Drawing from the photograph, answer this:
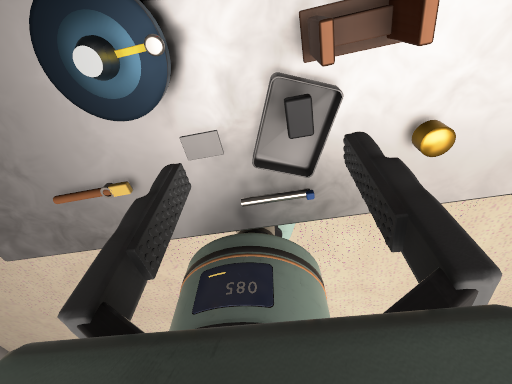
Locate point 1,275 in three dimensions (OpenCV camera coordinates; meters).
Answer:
(-1.925, 0.631, 1.987)

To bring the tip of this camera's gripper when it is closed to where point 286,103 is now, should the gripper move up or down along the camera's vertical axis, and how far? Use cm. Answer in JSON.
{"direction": "up", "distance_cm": 9.9}

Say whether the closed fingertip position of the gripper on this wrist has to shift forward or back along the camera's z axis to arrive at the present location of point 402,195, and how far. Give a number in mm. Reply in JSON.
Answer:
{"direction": "back", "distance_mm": 54}

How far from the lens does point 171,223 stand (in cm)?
11.4

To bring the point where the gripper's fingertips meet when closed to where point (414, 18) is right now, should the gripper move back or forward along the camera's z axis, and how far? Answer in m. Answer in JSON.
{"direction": "forward", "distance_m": 0.112}

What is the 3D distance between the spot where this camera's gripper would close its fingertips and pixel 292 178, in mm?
330

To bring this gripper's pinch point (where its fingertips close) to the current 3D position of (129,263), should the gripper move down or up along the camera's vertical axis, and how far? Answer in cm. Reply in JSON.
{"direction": "down", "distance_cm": 3.9}

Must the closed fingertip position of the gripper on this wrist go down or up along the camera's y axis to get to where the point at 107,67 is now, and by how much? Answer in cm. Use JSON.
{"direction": "up", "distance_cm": 12.7}

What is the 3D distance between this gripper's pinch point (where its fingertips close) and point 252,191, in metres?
0.343

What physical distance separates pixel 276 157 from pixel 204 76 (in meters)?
0.162

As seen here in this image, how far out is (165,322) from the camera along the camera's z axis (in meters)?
2.315

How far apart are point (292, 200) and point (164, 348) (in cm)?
45.2

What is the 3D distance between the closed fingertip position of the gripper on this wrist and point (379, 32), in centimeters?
26.8

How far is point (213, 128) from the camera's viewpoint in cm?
40.9

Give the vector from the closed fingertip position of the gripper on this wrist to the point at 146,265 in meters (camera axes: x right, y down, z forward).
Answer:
(-0.041, 0.041, -0.043)

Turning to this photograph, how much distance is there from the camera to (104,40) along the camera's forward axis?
298 millimetres

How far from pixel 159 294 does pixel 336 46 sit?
2189 mm

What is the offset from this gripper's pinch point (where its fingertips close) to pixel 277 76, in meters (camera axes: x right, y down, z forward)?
(0.024, -0.133, 0.203)

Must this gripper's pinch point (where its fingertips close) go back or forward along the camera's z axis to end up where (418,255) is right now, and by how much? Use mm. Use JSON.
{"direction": "back", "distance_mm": 62}

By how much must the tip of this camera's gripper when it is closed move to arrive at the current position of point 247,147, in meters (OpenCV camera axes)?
(-0.017, -0.057, 0.292)
